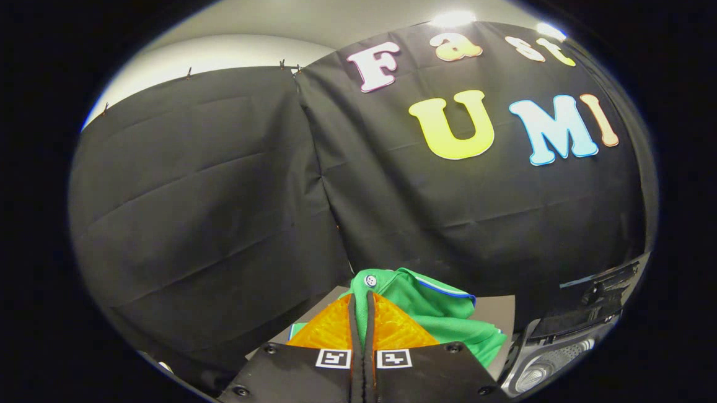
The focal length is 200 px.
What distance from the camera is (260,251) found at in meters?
0.65

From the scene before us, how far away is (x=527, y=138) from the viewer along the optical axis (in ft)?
1.78

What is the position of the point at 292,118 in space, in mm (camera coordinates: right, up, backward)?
(-300, 438, -824)

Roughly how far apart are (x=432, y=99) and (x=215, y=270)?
1.09 m

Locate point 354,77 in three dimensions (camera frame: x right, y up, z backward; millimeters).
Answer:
(-27, 688, -807)

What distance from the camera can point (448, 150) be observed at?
0.73 meters

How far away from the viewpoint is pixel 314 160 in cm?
87.2

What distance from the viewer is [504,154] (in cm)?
61.2

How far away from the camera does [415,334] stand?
78 mm

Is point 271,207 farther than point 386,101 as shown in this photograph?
No

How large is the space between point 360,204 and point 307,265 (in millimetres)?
376

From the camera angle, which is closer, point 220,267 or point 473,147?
point 220,267

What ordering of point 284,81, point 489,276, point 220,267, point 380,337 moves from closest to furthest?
1. point 380,337
2. point 220,267
3. point 489,276
4. point 284,81

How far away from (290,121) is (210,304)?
35.55 inches

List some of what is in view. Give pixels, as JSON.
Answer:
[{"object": "washing machine", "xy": [553, 361]}, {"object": "green garment", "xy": [441, 311]}]

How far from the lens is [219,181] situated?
560 mm

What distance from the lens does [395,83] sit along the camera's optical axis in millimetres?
750

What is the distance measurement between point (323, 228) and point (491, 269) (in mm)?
766
